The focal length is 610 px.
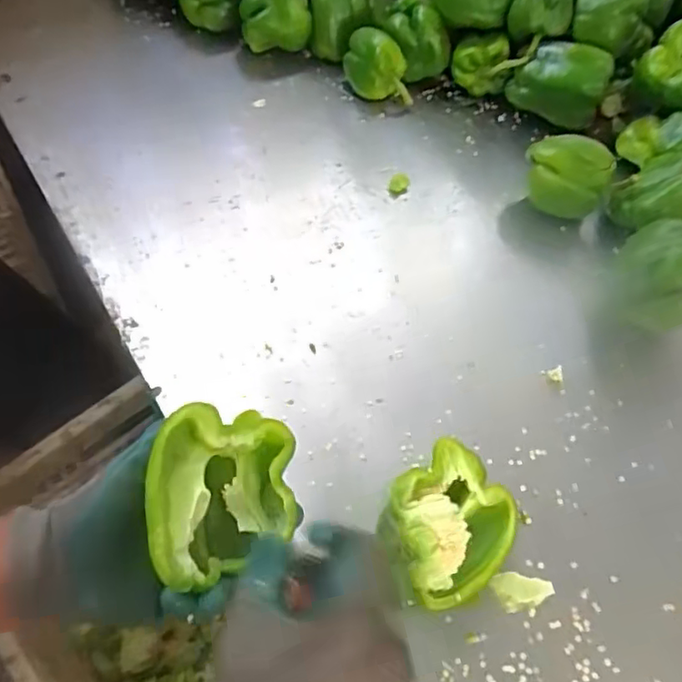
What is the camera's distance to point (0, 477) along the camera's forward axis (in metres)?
0.515

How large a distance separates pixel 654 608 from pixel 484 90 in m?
0.622

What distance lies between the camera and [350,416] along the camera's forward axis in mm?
514

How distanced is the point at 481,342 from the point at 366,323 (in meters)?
0.106

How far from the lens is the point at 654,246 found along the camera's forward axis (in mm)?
557

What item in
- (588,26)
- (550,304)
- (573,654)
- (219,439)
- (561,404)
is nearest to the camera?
(219,439)

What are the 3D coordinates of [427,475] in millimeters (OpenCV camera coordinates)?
(60, 94, 427)

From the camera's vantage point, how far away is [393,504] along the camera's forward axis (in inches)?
15.71

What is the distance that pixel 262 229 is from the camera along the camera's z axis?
0.624m

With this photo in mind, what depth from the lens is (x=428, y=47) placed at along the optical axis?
30.32 inches

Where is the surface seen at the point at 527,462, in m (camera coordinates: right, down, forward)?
(0.152, 0.100, 0.506)

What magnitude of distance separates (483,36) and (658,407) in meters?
0.510

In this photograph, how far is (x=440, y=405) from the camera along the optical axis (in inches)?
20.67

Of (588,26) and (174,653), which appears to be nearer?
(174,653)

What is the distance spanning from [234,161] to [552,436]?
0.436 metres

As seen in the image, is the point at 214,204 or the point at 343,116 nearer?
the point at 214,204

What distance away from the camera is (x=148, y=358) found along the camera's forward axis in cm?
52.8

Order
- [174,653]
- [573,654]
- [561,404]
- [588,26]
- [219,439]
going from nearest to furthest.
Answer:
[219,439] < [573,654] < [561,404] < [174,653] < [588,26]

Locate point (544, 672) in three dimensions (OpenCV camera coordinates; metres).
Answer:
(0.137, 0.224, 0.414)

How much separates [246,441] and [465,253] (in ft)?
1.138

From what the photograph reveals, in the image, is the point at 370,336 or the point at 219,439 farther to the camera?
the point at 370,336

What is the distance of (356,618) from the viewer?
0.274 metres

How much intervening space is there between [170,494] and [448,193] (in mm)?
467
